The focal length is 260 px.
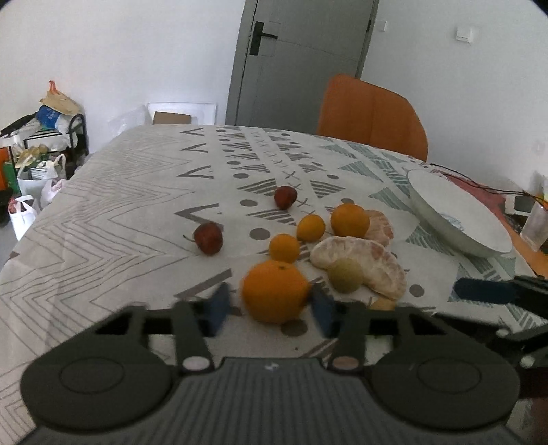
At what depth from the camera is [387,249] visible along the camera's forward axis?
0.226m

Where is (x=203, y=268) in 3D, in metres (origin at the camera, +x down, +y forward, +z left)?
(0.030, 0.183, 0.050)

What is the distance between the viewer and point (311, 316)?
167 mm

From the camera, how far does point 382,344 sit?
154 mm

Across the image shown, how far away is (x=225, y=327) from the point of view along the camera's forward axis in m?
0.148

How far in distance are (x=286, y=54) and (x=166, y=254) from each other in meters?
1.641

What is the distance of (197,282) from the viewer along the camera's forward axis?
171mm

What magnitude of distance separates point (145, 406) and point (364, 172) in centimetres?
41.7

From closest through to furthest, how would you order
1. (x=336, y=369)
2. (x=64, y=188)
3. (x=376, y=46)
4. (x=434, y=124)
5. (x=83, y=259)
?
(x=336, y=369), (x=83, y=259), (x=64, y=188), (x=434, y=124), (x=376, y=46)

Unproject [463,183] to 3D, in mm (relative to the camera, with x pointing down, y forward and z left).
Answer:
(-130, 576, -552)

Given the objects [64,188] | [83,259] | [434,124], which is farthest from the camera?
[434,124]

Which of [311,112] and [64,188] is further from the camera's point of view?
[311,112]

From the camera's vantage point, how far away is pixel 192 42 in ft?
3.904

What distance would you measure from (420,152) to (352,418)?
97.6cm

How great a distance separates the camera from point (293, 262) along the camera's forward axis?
0.208 metres

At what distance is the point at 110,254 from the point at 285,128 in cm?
169.3

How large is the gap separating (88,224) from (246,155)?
0.235m

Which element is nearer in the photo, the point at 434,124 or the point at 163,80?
the point at 434,124

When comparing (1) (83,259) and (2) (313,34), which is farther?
(2) (313,34)

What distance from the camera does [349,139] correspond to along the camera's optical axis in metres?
0.749

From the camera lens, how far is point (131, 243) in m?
0.183

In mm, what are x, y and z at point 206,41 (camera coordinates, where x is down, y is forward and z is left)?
(-1139, 1204, 397)

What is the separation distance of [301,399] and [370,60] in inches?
75.86
